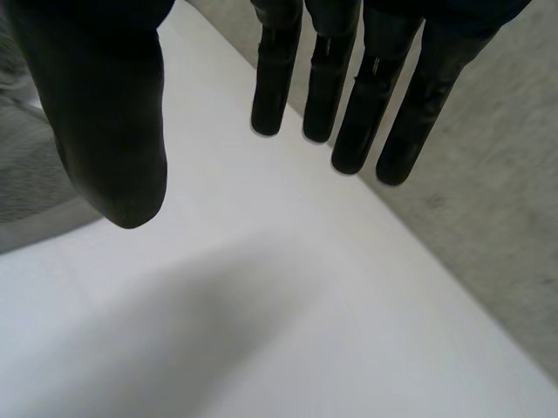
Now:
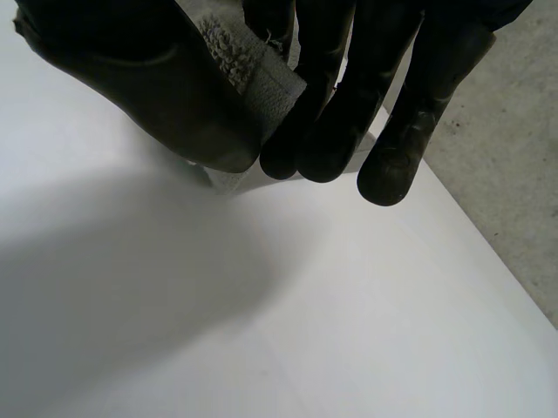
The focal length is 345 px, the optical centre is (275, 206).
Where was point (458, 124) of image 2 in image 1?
[437, 199]
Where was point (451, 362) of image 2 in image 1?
out of view
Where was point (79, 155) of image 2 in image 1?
[56, 389]
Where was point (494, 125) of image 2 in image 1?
[472, 198]
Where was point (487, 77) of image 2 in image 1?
[458, 154]
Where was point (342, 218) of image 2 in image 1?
[310, 353]
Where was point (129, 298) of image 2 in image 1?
out of view
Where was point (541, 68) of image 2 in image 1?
[506, 145]
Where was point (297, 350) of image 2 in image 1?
out of view
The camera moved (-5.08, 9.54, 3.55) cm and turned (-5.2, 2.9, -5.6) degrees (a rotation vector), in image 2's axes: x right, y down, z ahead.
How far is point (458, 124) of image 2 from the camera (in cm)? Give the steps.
Same point in image 1: (437, 199)
Lens distortion: small
With the camera's turn undone = (437, 199) rotated by (5.2, -2.9, 5.6) degrees = (418, 183)
Shift in y = 183 − 124 = 59 px
Pixels from centre = 183 − 206 = -23 px
Depth = (focal length × move down − pixels from centre × move ahead) / shift = (345 × 9.54 − (-23) × 3.55) / 59 = (3291.3 − (-81.65)) / 59 = 3372.95 / 59 = 57.2 cm
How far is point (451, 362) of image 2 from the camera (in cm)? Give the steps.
Same point in image 1: out of view, so can't triangulate
Estimated depth ≈ 26.4 cm
